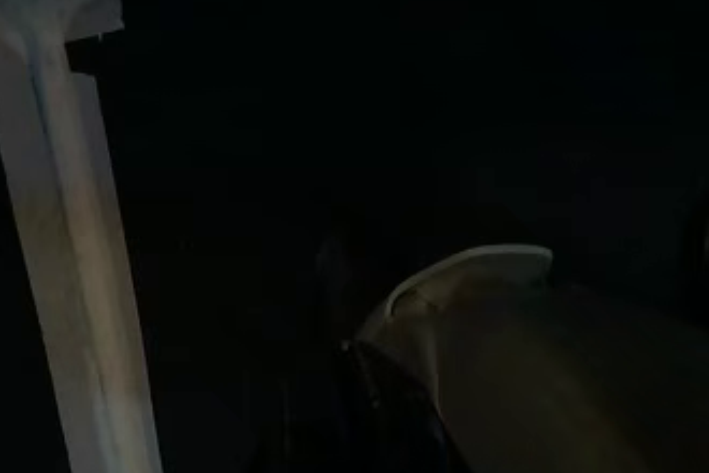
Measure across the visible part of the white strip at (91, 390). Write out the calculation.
Real size ≈ 6.2 cm
Edge pixels: (56, 398), (146, 378)
Size in pixels = sqrt((146 - 56)^2 + (398 - 378)^2) = 92 px
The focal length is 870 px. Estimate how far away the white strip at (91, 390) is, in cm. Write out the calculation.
Depth = focal length * real size / size in pixels = 870 * 6.2 / 92 = 58.6 cm
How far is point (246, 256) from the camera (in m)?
0.578
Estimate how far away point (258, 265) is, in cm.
57.9
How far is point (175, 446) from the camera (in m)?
0.588
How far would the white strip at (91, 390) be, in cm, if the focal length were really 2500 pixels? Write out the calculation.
Depth = focal length * real size / size in pixels = 2500 * 6.2 / 92 = 168.5 cm
